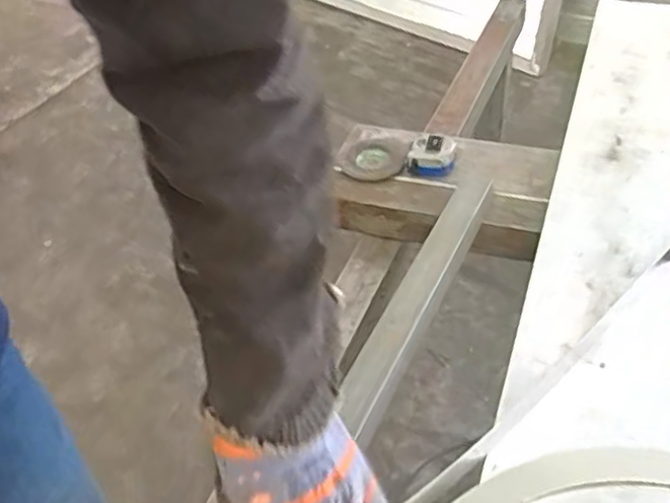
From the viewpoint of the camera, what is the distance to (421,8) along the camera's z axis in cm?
269.9

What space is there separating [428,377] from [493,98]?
620 millimetres

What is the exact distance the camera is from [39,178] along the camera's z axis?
223.0 centimetres

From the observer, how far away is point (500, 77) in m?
1.452

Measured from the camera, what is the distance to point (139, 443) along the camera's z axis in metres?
1.439

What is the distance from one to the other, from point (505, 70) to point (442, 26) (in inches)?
51.71

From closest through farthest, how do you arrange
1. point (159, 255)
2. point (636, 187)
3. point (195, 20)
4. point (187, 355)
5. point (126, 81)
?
point (195, 20) < point (126, 81) < point (636, 187) < point (187, 355) < point (159, 255)

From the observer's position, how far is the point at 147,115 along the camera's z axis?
0.375m

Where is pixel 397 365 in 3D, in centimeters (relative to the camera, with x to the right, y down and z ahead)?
(6.7, 11.9, 73.4)

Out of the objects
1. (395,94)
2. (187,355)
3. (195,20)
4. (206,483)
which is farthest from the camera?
(395,94)

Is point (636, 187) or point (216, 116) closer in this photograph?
point (216, 116)

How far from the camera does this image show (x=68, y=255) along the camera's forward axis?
1.933 m

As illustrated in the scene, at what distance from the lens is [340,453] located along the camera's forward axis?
438 mm

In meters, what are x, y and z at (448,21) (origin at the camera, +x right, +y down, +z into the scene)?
(0.440, -0.891, 2.646)

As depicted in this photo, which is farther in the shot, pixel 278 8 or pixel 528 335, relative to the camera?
pixel 528 335

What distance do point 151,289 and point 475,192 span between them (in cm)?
100.5

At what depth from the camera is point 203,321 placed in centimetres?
41.3

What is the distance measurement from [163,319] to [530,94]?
1.499 m

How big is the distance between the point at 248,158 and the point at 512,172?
66.9 cm

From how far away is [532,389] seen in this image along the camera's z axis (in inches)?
25.37

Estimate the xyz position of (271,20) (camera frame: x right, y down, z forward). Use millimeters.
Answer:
(-30, -110, 331)

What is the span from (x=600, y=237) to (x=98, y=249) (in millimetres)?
1443

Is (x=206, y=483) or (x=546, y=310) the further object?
(x=206, y=483)
